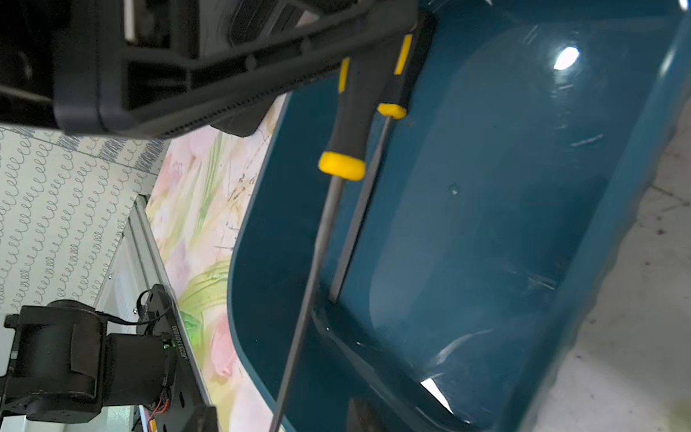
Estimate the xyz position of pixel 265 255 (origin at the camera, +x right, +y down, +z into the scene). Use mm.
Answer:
(-52, 23, 236)

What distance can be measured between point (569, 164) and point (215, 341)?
297 millimetres

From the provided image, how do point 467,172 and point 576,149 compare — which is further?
point 467,172

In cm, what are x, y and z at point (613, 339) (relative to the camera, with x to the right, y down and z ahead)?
(9.6, 4.3, 16.3)

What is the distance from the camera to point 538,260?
0.596 feet

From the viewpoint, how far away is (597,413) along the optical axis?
0.161 meters

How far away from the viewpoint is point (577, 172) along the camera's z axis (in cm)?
17.9

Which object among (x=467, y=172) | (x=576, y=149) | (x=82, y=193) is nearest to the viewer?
(x=576, y=149)

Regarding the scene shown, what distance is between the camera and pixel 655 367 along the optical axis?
155 mm

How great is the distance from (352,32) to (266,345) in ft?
0.556

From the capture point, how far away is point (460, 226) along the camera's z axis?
208 millimetres

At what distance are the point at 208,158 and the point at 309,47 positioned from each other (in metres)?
0.369

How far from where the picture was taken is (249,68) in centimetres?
8.8

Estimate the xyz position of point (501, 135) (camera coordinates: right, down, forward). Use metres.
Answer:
(0.074, -0.037, 0.203)

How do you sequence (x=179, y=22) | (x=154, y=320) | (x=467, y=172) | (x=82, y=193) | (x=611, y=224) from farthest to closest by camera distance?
(x=82, y=193) → (x=154, y=320) → (x=467, y=172) → (x=611, y=224) → (x=179, y=22)

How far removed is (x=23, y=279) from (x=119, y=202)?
0.612 feet

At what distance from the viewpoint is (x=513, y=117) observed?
20.1 centimetres

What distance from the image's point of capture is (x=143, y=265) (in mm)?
502

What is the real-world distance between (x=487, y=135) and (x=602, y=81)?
0.047 m

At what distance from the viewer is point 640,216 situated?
0.165 metres

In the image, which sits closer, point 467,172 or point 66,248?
point 467,172

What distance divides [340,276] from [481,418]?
0.102 meters

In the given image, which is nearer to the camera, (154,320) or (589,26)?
(589,26)
